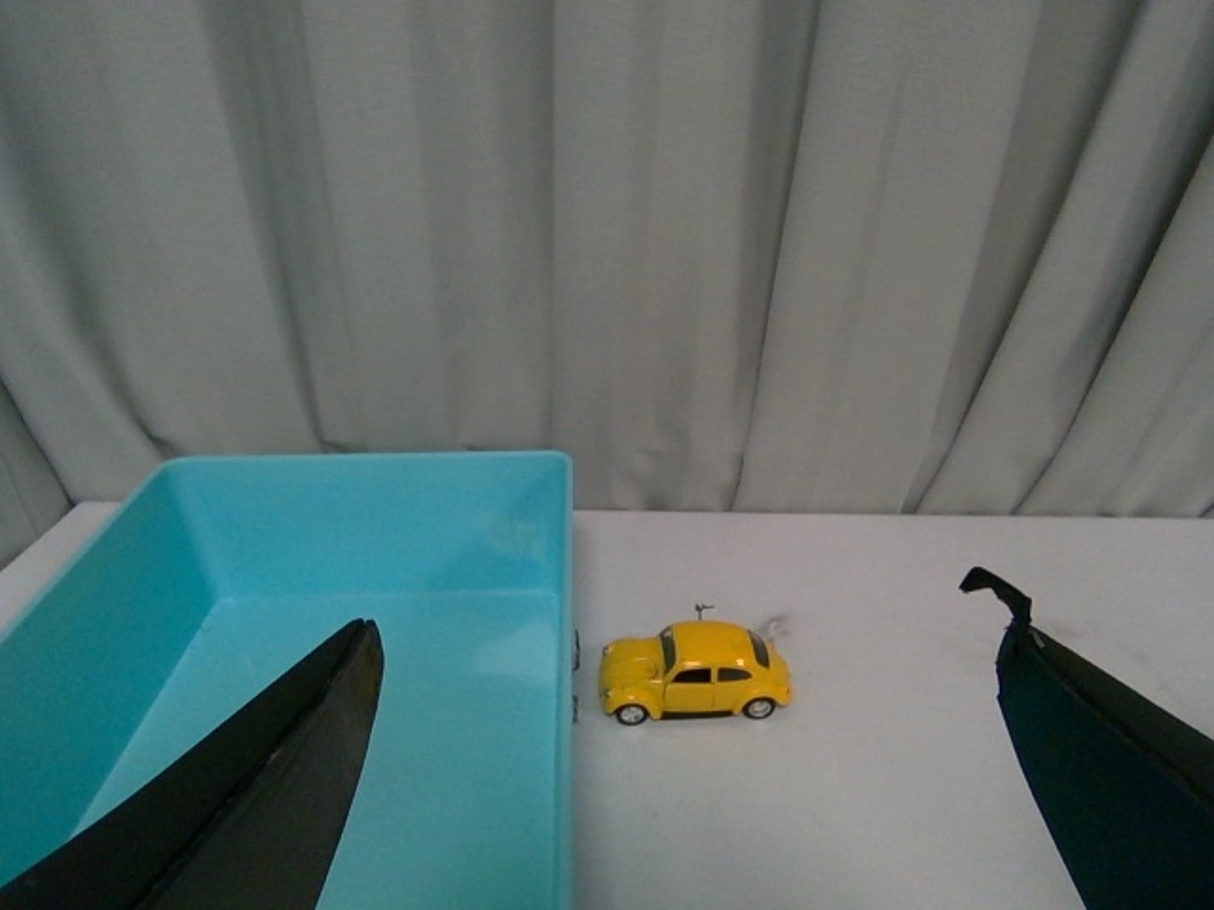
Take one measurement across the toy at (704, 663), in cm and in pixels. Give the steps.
Physical size ≈ 9.9 cm
Endpoints: (600, 670), (782, 659)
Size in the image = √((782 - 600)² + (670 - 659)²) = 182 px
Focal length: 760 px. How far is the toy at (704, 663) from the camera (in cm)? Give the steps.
Distance = focal length × physical size / size in the image = 760 × 9.9 / 182 = 41.3 cm
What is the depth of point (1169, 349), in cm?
48.6
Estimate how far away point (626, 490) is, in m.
0.57
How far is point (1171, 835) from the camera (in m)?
0.07
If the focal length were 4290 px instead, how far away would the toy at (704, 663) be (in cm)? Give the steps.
Distance = focal length × physical size / size in the image = 4290 × 9.9 / 182 = 233.4 cm
